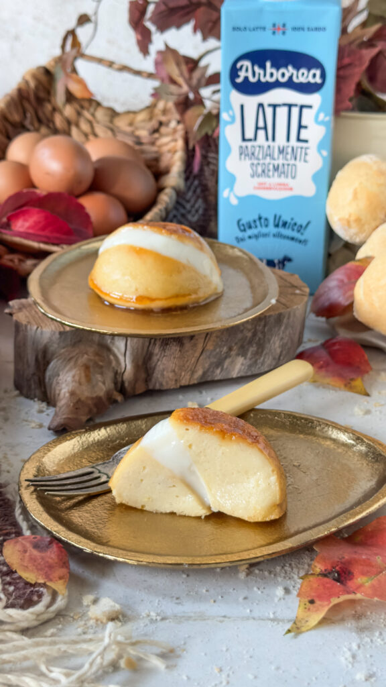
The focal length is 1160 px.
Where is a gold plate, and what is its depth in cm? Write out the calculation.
Position in the image: (106, 318)
Opposite edges: (30, 293), (275, 297)
Span in the image = √((275 − 30)² + (297 − 293)²) = 245 px
Physical span ≈ 14.2 cm
Depth = focal length × physical span / span in the image = 1160 × 14.2 / 245 = 67.2 cm
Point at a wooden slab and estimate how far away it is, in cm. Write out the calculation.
Position in the image: (145, 361)
Opposite edges: (15, 375), (301, 332)
Span in the image = √((301 − 15)² + (375 − 332)²) = 289 px
Physical span ≈ 16.8 cm
Depth = focal length × physical span / span in the image = 1160 × 16.8 / 289 = 67.4 cm
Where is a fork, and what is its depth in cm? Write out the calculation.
Position in the image: (227, 403)
Opposite edges: (39, 490), (309, 366)
Span in the image = √((309 − 39)² + (490 − 366)²) = 297 px
Physical span ≈ 15.5 cm
Depth = focal length × physical span / span in the image = 1160 × 15.5 / 297 = 60.5 cm
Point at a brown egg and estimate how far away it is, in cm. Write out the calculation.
Position in the image: (126, 182)
Opposite edges: (94, 163), (154, 200)
Span in the image = √((154 − 94)² + (200 − 163)²) = 70 px
Physical span ≈ 5.1 cm
Depth = focal length × physical span / span in the image = 1160 × 5.1 / 70 = 84.5 cm
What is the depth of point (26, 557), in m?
0.527
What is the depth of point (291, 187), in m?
0.774
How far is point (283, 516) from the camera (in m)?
0.540
